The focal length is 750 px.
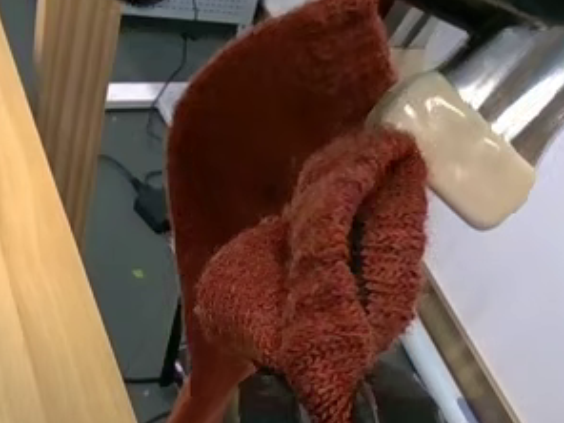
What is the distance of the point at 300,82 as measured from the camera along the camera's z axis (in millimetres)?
126

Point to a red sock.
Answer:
[302, 277]

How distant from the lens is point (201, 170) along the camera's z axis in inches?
5.54

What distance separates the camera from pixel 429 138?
9.5cm

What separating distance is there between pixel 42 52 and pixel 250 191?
37.7 centimetres

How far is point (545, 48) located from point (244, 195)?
0.062 meters

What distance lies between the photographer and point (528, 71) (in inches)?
3.79

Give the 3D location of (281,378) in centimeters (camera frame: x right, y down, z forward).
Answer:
(0.0, 1.9, 8.2)

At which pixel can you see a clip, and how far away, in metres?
[452, 145], 0.094 metres

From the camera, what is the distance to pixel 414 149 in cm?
9.6

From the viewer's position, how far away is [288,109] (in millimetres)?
129

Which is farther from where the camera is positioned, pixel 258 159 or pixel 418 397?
pixel 258 159

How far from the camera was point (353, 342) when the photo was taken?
8.2cm

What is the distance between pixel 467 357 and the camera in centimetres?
117.6

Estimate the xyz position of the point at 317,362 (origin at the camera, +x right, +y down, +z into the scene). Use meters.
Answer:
(0.004, 0.016, 0.080)

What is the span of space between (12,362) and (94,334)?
3.7 cm

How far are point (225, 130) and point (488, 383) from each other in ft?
3.549
